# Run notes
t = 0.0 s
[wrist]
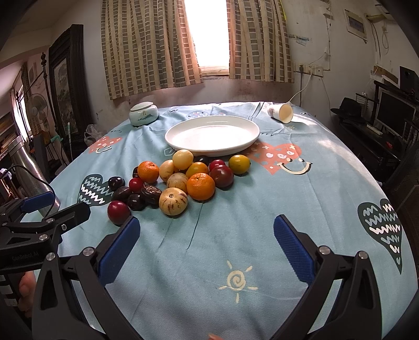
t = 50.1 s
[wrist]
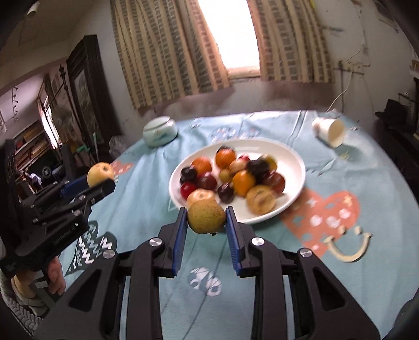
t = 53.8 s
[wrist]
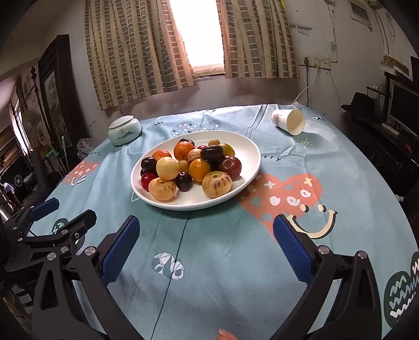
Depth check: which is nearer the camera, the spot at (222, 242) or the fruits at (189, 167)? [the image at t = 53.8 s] the spot at (222, 242)
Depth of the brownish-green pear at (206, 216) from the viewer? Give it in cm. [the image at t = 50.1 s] roughly 11.0 cm
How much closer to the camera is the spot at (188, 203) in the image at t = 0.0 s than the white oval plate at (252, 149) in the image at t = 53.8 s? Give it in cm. 5.2 cm
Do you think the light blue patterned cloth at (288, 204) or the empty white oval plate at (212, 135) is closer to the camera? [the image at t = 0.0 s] the light blue patterned cloth
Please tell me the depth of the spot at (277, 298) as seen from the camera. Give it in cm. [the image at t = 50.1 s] roughly 4.2 cm
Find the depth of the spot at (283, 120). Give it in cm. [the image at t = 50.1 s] roughly 49.1 cm
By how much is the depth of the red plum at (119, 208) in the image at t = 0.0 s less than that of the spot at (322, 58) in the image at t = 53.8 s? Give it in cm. 46.7 cm
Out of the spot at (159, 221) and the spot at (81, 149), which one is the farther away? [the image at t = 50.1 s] the spot at (81, 149)
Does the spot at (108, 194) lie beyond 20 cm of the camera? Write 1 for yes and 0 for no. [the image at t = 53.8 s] 1
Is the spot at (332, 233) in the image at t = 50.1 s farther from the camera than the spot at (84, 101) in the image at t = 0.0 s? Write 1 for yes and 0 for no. 0
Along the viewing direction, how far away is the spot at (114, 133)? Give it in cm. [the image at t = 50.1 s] roughly 149.2 cm
